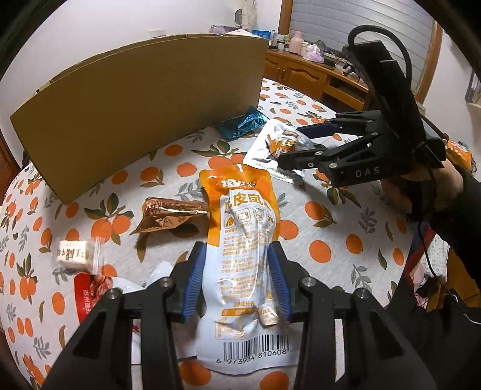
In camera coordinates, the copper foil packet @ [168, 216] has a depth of 0.12 metres.
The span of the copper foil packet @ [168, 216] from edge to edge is 0.02 metres.
